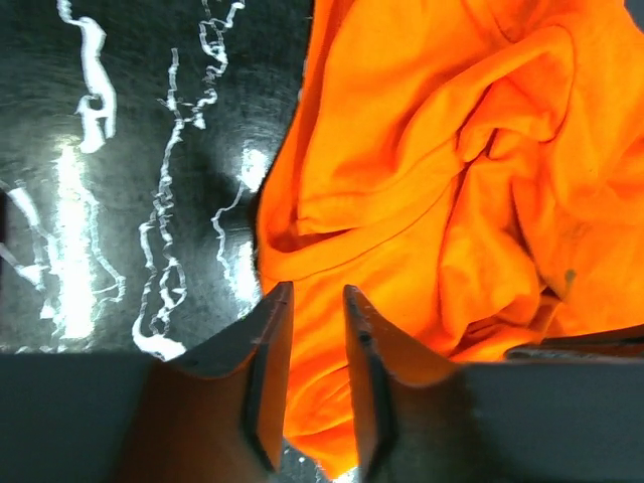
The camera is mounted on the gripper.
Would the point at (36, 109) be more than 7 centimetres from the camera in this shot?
yes
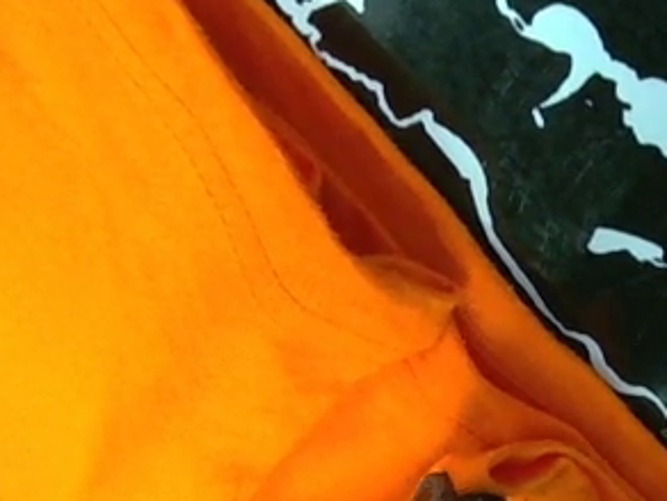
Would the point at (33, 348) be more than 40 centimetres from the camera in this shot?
no
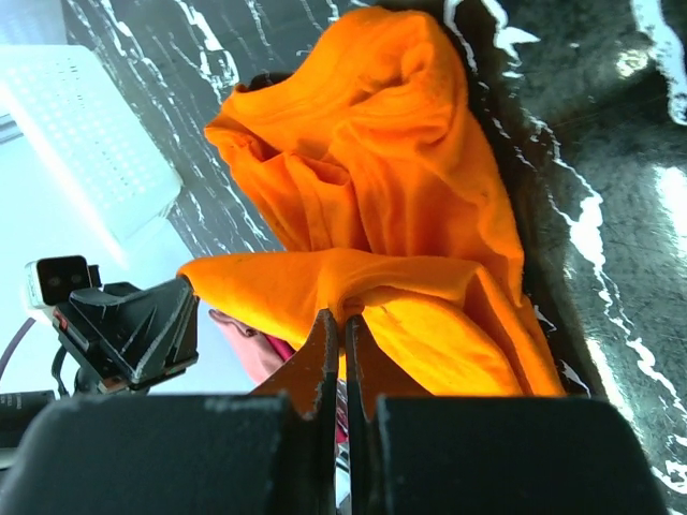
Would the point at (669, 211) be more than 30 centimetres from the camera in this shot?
no
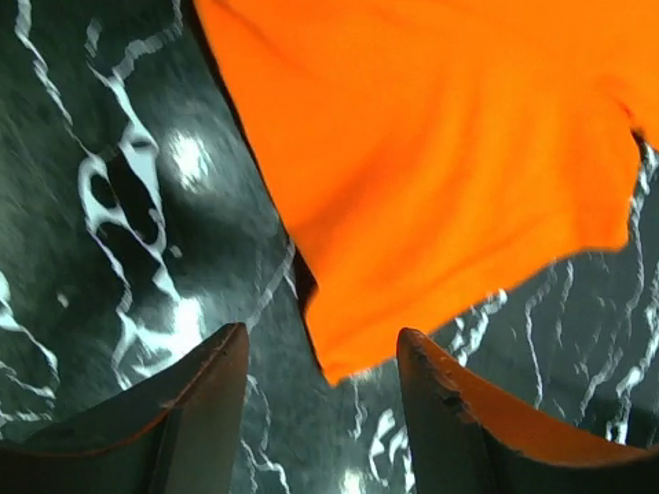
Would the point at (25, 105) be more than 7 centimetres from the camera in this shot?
yes
